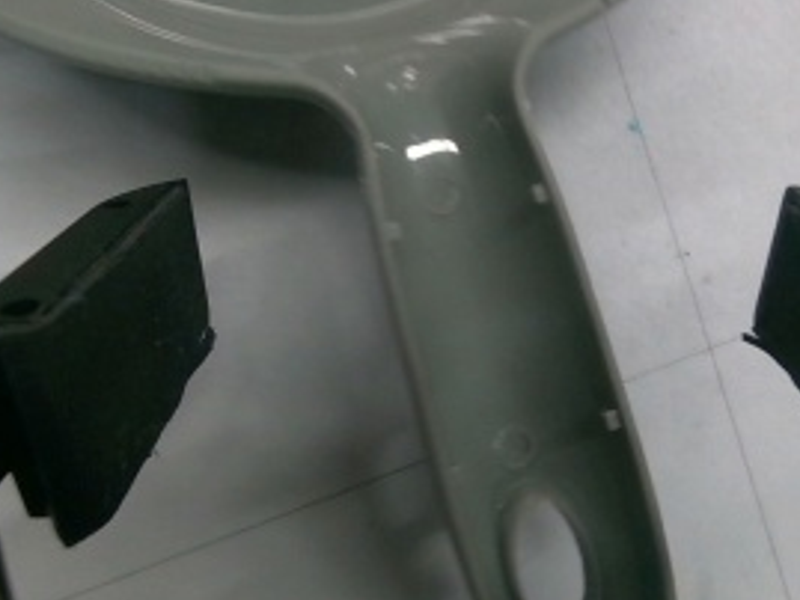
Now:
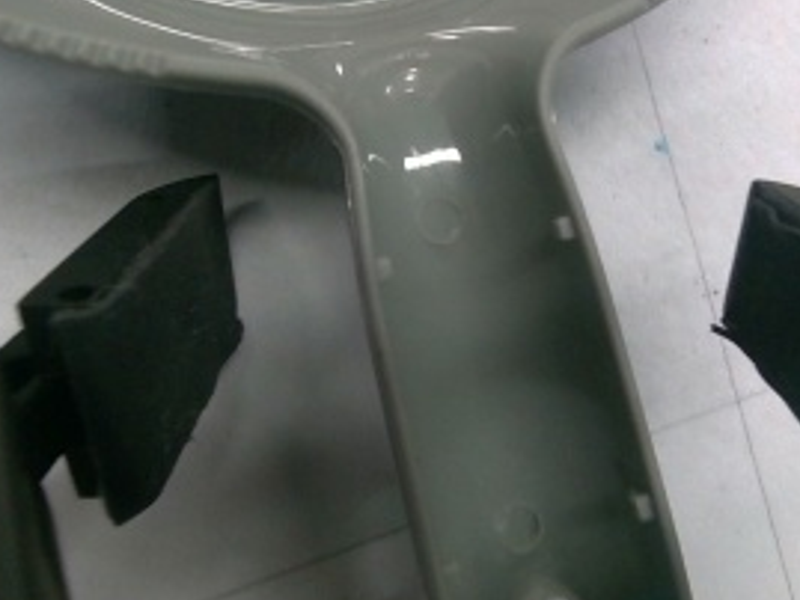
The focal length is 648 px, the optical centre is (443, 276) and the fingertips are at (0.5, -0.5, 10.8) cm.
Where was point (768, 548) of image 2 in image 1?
[741, 474]
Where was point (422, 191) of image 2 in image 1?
[422, 170]
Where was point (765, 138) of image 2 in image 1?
[728, 115]
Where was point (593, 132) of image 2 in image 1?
[572, 116]
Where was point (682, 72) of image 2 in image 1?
[651, 60]
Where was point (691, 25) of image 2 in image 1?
[657, 17]
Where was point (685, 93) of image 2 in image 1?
[654, 78]
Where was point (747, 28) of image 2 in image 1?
[709, 18]
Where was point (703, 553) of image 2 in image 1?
[681, 482]
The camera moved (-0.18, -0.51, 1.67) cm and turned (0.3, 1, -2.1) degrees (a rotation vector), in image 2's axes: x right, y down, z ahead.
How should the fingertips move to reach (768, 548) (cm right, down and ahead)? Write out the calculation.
Match in image 1: (741, 474)
Lens distortion: small
Without the rotation = (741, 474) rotated by (-0.3, -1, 2.1) degrees = (720, 487)
Parallax in y = 487 - 548 = -61 px
Pixels from centre = 487 - 276 = 211 px
Depth = (focal length * move down - pixels from centre * move ahead) / parallax = (648 * (-0.51) - 211 * 1.67) / (-61) = (-330.48 - 352.37) / (-61) = -682.85 / (-61) = 11.2 cm
Right of the camera = (x - centre x) * depth / focal length = (768 - 443) * 11.2 / 648 = 5.6 cm
Down from the camera = (y - centre y) * depth / focal length = (548 - 276) * 11.2 / 648 = 4.7 cm
Offset = (right, down, depth) - fingertips = (5.6, 4.7, 11.2) - (0.5, -0.5, 10.8) = (5.1, 5.2, 0.4) cm
Between the fingers? no
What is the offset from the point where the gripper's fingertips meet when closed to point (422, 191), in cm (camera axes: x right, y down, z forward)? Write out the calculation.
Match in image 1: (422, 170)
Lens distortion: small
Without the rotation = (422, 170) rotated by (-0.3, -1, 2.1) degrees = (415, 173)
Parallax in y = 173 - 191 = -18 px
Pixels from centre = 173 - 276 = -103 px
Depth = (focal length * move down - pixels from centre * move ahead) / parallax = (648 * (-0.51) - (-103) * 1.67) / (-18) = (-330.48 - (-172.01)) / (-18) = -158.47 / (-18) = 8.8 cm
Right of the camera = (x - centre x) * depth / focal length = (422 - 443) * 8.8 / 648 = -0.3 cm
Down from the camera = (y - centre y) * depth / focal length = (191 - 276) * 8.8 / 648 = -1.2 cm
Offset = (right, down, depth) - fingertips = (-0.3, -1.2, 8.8) - (0.5, -0.5, 10.8) = (-0.8, -0.7, -2.0) cm
Between the fingers? maybe
